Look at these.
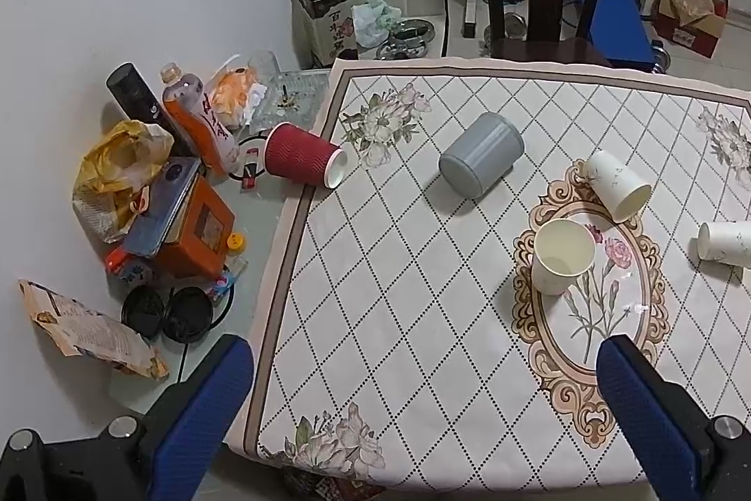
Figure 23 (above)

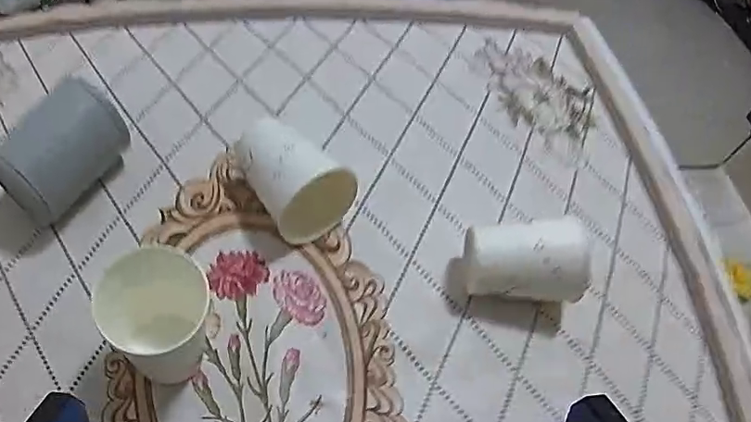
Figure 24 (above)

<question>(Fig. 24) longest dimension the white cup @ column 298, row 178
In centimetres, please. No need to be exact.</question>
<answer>The estimated length of the white cup @ column 298, row 178 is 10 cm.</answer>
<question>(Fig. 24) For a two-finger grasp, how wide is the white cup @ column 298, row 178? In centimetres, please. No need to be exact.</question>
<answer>The real width of the white cup @ column 298, row 178 is roughly 6 cm.</answer>
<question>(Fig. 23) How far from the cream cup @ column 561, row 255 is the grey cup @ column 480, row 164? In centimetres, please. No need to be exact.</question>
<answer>A straight line from the grey cup @ column 480, row 164 to the cream cup @ column 561, row 255 would be 16 cm long.</answer>
